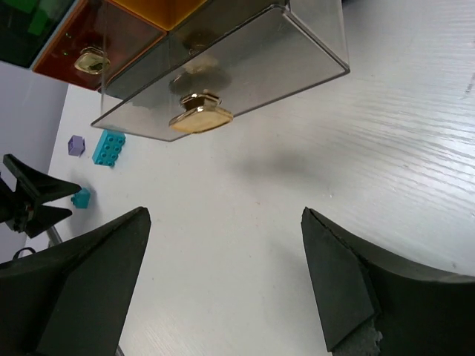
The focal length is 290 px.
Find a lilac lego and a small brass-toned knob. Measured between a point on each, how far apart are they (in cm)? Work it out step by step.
Lilac lego: at (76, 144), depth: about 60.3 cm
Small brass-toned knob: at (203, 116), depth: about 16.3 cm
Gap in the image plane: about 32.0 cm
Depth gap = 60.3 - 16.3 = 44.0 cm
Straight-line distance = sqrt(gap in the image plane^2 + depth gap^2) = sqrt(32.0^2 + 44.0^2) = 54.4 cm
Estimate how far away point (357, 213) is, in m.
0.220
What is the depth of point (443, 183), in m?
0.185
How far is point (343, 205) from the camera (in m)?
0.227
